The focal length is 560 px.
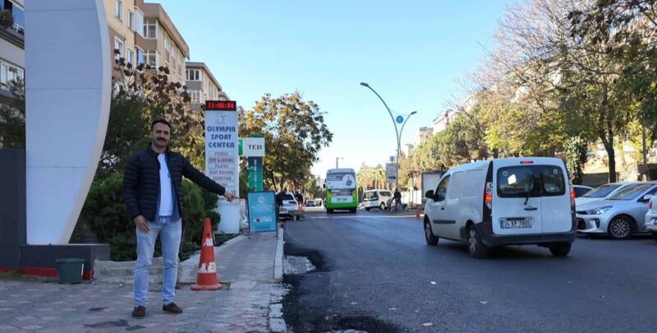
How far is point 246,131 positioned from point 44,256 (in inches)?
1506

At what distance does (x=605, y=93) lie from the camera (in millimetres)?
23031

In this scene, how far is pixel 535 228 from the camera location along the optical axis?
33.2 ft

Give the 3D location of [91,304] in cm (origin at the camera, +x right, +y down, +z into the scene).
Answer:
(-257, 150, 607)

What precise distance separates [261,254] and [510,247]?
5.38 meters

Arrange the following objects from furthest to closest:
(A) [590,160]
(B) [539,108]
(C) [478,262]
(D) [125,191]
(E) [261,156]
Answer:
(A) [590,160] → (B) [539,108] → (E) [261,156] → (C) [478,262] → (D) [125,191]

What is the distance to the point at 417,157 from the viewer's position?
243ft

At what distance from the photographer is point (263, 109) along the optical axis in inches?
1804

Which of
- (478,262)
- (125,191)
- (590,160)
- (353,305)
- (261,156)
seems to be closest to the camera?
(125,191)

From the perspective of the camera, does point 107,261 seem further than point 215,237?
No

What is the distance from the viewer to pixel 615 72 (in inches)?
789

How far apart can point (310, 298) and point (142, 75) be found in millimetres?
15684

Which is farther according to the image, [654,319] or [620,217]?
[620,217]

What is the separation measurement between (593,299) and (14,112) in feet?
52.7

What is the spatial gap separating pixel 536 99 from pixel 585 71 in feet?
17.2

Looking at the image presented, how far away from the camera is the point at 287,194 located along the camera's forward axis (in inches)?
1296

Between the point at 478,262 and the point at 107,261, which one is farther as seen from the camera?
the point at 478,262

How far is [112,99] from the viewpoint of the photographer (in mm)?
16766

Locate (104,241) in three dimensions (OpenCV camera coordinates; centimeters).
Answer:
(-420, 140, 1049)

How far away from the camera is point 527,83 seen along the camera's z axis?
1051 inches

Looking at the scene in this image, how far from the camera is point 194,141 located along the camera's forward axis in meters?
22.9

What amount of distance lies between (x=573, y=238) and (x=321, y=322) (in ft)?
20.9

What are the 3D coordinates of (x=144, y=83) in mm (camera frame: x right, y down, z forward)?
(-6813, -3079, 20734)
